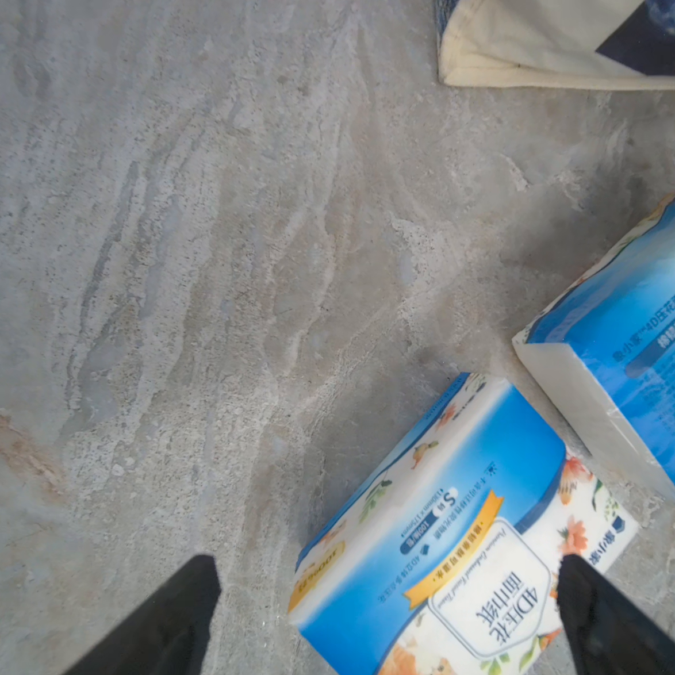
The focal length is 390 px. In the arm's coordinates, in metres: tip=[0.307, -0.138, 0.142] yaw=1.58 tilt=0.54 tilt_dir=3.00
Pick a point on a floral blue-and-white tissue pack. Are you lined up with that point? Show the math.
Floral blue-and-white tissue pack: at (674, 346)
Going straight down, the gripper lands at: (371, 466)
Offset right in the image ≈ 0.133 m
Offset up in the image ≈ 0.057 m
Image right, in the arm's axes = (cos(yaw), sin(yaw)) = (cos(1.58), sin(1.58)) = (-0.009, 1.000)
Image up, in the arm's axes = (-sin(yaw), cos(yaw)) = (-1.000, -0.009)
Move = offset right × image right + offset up × image up = 0.133 × (-0.009, 1.000) + 0.057 × (-1.000, -0.009) = (-0.058, 0.132) m
Goal = tip + move = (0.307, -0.138) + (-0.058, 0.132) = (0.249, -0.006) m
Distance to move = √((-0.058)² + 0.132²) = 0.144 m
Lined up (within 0.02 m)? 0.144 ≥ 0.02, so no
